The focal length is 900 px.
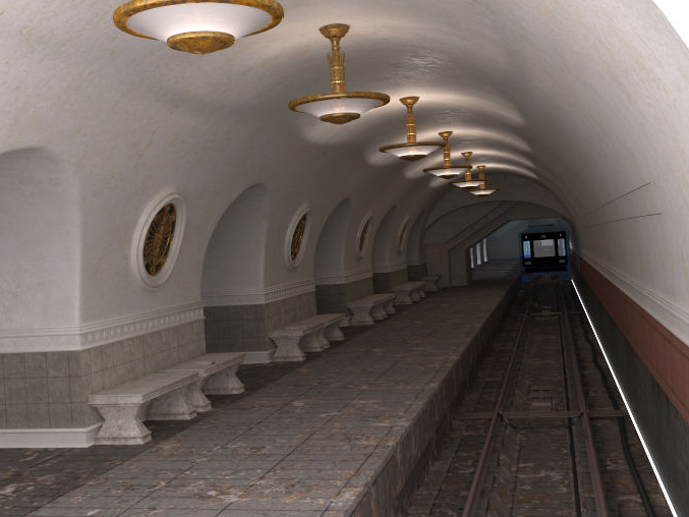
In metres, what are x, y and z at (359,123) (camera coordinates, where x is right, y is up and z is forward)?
(0.25, 2.20, 14.65)

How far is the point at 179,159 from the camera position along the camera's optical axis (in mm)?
10244

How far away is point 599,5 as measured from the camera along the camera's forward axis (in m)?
4.49

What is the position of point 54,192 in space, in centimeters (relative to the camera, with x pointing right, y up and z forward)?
(-276, 62, 850)

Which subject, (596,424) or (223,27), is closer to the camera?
(223,27)

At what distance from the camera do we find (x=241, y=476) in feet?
24.6

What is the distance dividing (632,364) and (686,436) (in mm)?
5497

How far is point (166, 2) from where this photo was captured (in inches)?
191

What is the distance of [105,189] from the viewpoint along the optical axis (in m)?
8.99

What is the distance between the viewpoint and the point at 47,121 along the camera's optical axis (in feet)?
24.3

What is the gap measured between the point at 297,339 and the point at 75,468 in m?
6.99

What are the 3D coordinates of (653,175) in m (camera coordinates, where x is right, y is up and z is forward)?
(2.20, 0.59, 6.48)

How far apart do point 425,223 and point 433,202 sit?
66.3 inches

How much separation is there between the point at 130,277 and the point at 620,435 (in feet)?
23.0

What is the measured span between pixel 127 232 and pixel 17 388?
6.53 ft

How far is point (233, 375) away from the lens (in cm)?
1194

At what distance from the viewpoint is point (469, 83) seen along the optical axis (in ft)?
38.3

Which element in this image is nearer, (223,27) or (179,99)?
(223,27)

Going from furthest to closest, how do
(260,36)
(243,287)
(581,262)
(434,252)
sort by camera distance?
(434,252) > (581,262) > (243,287) > (260,36)

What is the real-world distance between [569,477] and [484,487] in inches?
54.8

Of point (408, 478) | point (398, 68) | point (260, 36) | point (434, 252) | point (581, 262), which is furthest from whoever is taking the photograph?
point (434, 252)

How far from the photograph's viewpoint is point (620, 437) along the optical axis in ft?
41.3

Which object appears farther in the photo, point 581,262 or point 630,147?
point 581,262
